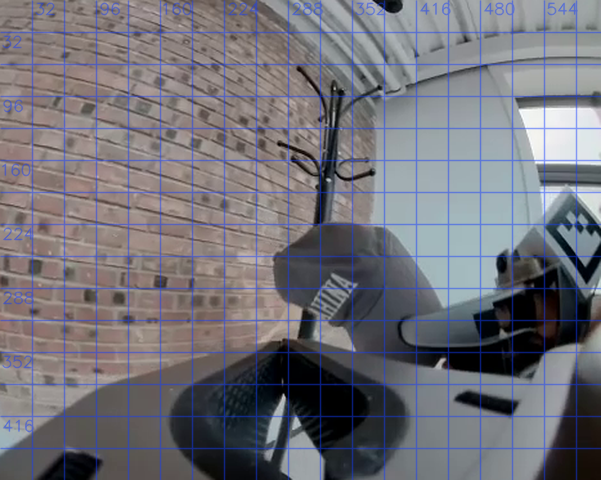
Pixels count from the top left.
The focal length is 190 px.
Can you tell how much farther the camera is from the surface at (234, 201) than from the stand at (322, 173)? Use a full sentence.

How much farther the surface at (234, 201) is than the stand at (322, 173) from the camera: 100 millimeters.

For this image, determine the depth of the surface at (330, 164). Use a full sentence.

The depth of the surface at (330, 164) is 594 millimeters.

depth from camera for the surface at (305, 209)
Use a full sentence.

Relative to the camera, the surface at (305, 209) sits at a depth of 974 millimeters.

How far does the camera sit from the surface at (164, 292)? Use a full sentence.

The range from the camera to the surface at (164, 292) is 514 millimeters.

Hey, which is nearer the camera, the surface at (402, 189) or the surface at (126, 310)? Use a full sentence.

When the surface at (402, 189) and the surface at (126, 310) are compared by distance to the camera, the closer is the surface at (126, 310).

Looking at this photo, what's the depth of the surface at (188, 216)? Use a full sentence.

The distance from the camera to the surface at (188, 216) comes out to 572 millimeters.

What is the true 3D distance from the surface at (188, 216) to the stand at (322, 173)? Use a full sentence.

Between the surface at (188, 216) and the stand at (322, 173), the distance is 456 millimeters.

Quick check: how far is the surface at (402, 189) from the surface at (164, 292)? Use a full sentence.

As the crow flies, the surface at (402, 189) to the surface at (164, 292) is 1666 millimeters.

